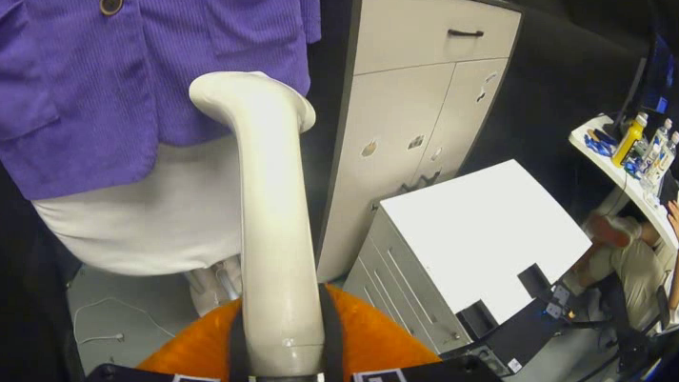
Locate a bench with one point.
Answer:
(613,171)

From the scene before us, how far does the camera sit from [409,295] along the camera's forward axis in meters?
0.702

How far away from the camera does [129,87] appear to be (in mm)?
228

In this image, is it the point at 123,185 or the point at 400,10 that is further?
the point at 400,10

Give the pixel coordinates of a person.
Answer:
(644,262)

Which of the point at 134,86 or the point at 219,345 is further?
the point at 134,86

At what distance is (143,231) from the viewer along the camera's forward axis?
1.188 feet

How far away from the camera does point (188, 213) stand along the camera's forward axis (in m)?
0.381

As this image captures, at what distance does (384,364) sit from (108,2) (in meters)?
0.339

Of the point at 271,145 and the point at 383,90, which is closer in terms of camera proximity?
the point at 271,145

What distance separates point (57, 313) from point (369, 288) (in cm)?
127.7

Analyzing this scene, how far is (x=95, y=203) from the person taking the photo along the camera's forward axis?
0.297 meters

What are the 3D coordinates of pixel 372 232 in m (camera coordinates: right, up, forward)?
(0.091, -0.128, 0.828)

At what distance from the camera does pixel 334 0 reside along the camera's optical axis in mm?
343

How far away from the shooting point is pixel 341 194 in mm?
663

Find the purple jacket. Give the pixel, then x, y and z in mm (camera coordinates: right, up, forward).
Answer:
(120, 0), at (-182, 191, 170)

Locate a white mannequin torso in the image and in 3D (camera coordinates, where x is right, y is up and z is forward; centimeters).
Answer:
(149, 219), at (-24.8, -4.7, 35.5)

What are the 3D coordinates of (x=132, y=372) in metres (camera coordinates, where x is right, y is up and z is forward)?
(-0.055, -0.061, 0.059)

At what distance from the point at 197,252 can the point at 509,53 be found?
2.804 ft

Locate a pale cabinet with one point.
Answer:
(425, 95)

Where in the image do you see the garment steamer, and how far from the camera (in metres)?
[270,219], 0.126 metres

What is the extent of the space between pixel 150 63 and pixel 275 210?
226 mm

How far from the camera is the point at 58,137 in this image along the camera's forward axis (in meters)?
0.220
